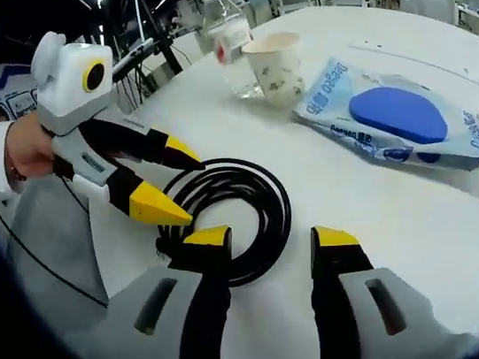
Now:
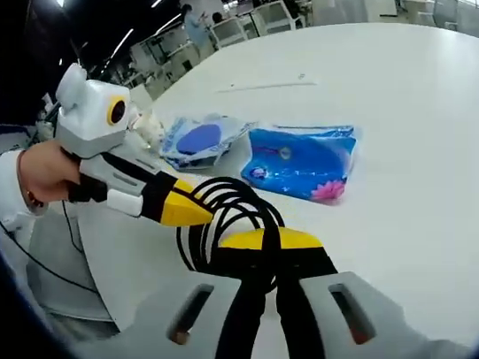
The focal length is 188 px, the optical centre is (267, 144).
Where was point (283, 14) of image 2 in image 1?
out of view
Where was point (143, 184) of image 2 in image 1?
moved
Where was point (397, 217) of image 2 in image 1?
out of view
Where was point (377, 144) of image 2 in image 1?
out of view
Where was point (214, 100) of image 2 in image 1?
[364, 56]
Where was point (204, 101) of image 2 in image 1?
[341, 52]
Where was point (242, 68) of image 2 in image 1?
[372, 30]
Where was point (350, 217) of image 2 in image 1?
out of view
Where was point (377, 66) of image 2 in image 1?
out of view
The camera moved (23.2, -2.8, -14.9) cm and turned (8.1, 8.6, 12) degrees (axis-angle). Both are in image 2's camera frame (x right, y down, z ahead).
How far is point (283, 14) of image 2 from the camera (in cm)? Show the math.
In image 1: out of view, so can't triangulate
Depth by eye ≈ 206.6 cm
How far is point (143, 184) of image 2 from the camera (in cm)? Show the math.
In image 1: it moved, so can't triangulate
Depth by eye ≈ 13.3 cm
